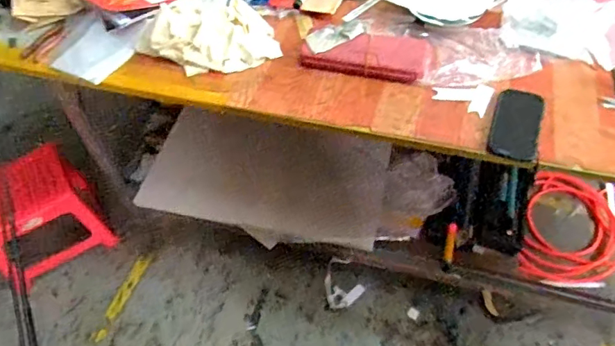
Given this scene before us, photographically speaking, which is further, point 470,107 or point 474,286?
point 474,286

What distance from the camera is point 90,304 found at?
140.7 centimetres

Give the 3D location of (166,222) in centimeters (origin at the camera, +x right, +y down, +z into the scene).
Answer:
(-43.4, 15.3, 149.8)

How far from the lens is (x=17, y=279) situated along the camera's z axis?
1.232 meters

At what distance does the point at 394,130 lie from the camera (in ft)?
2.840

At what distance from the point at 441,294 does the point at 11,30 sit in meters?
1.245

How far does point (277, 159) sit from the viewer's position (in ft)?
4.340

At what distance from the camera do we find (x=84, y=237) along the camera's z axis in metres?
1.432

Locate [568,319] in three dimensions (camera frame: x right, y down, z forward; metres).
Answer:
(0.667, 0.374, 1.227)

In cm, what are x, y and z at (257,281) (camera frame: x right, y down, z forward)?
(-14.4, 31.7, 141.4)

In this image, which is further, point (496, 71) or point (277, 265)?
point (277, 265)

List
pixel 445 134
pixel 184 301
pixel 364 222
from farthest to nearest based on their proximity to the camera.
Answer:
pixel 184 301, pixel 364 222, pixel 445 134

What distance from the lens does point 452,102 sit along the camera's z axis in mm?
887

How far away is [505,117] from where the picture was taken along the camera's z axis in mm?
861

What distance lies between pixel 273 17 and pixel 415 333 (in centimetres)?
90.0

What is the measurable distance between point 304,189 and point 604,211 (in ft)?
2.992

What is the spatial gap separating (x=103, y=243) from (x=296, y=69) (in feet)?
2.874

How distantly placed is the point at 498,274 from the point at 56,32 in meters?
1.216

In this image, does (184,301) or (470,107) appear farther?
(184,301)

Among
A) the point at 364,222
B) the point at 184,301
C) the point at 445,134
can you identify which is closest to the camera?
the point at 445,134

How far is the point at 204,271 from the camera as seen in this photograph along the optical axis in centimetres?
144.2

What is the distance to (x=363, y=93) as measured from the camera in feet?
3.026

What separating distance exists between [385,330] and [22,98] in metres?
1.137
